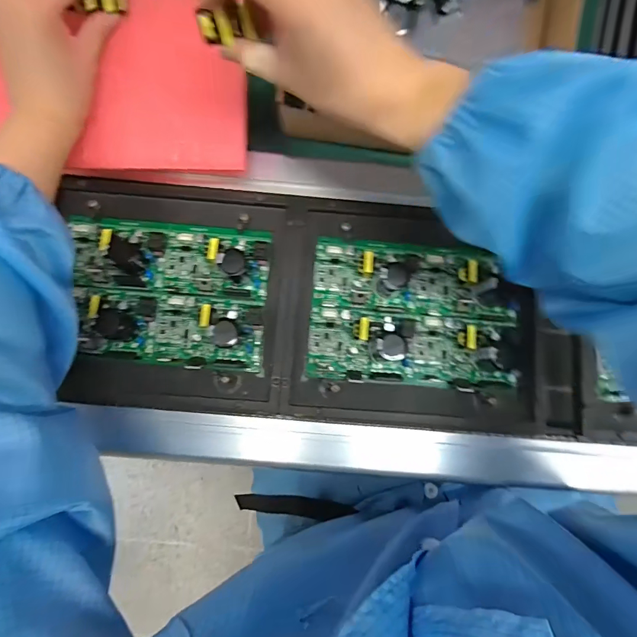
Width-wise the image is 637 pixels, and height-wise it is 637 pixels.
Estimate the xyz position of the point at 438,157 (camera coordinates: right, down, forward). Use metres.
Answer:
(0.073, -0.098, 0.241)

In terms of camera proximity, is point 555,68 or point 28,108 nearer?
point 555,68

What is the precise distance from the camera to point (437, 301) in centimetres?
42.4

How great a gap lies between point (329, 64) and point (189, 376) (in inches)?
12.07

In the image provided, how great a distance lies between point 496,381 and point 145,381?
362 mm

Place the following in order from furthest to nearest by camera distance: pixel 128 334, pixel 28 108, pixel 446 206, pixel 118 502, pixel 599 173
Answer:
pixel 118 502 > pixel 128 334 > pixel 28 108 > pixel 446 206 > pixel 599 173

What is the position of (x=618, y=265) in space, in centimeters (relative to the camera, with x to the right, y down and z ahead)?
(18.2, -3.2, 23.9)

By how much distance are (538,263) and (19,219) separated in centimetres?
36.5

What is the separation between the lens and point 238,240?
426 mm

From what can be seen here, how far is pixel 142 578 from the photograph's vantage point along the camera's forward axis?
102.2cm

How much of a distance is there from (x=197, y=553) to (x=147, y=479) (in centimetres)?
23.9

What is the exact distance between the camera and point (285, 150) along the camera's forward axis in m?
0.430

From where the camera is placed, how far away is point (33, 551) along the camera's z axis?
0.209m

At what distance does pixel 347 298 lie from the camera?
0.424 m

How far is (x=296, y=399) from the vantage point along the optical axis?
0.394 m

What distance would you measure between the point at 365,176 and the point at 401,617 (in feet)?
1.243

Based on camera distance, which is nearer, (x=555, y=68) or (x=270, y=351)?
(x=555, y=68)

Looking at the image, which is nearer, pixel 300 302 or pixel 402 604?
pixel 402 604

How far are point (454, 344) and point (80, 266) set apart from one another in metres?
0.405

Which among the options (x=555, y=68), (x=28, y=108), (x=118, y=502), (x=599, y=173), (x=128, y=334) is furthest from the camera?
(x=118, y=502)

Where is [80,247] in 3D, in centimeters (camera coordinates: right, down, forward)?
(-25.5, -7.6, 42.1)

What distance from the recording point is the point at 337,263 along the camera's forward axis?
428 mm

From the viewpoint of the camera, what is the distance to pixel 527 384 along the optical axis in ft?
1.330
